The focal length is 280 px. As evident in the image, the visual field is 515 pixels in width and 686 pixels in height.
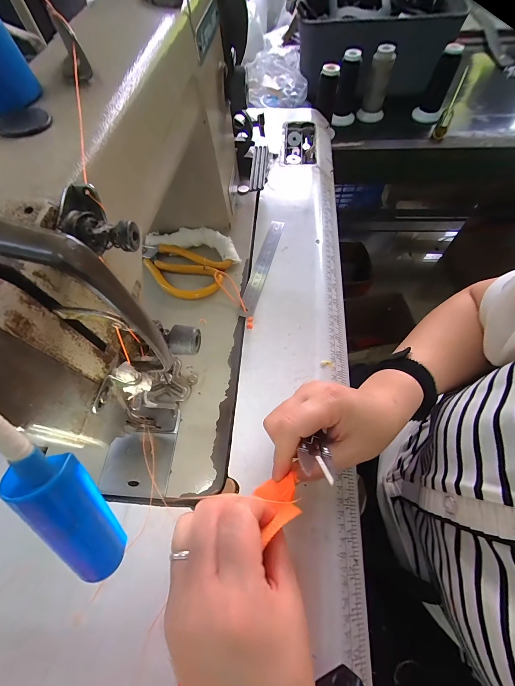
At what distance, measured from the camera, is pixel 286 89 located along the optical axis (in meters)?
0.669

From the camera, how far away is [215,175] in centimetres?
33.6

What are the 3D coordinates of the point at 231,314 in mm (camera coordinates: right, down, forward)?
(-31, -34, 340)

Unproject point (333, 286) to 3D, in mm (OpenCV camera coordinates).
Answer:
(101, -75, 371)

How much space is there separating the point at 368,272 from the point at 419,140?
0.668 metres

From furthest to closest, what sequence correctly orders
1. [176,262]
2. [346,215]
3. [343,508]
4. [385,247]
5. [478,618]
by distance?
[385,247]
[346,215]
[176,262]
[343,508]
[478,618]

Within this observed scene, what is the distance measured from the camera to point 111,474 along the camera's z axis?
0.261 metres

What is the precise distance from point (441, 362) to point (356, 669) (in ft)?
0.851

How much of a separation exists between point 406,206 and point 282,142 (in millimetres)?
1312

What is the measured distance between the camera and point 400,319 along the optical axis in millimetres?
1093

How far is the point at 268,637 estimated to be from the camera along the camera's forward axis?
12.6cm

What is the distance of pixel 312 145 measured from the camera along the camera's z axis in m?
0.517

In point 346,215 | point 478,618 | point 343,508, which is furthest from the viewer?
point 346,215

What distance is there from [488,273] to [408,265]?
33.3 cm

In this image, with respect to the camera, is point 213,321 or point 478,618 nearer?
point 478,618

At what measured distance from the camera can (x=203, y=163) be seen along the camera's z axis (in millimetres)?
323

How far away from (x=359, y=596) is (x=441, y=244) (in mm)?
1902

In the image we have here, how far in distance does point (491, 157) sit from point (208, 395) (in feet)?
2.777

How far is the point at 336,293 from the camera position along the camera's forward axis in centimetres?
36.9

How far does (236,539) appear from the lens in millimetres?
138

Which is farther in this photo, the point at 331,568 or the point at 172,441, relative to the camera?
the point at 172,441

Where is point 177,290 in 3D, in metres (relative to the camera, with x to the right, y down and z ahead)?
(-0.100, -0.066, 0.350)

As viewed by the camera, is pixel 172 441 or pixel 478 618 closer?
pixel 478 618
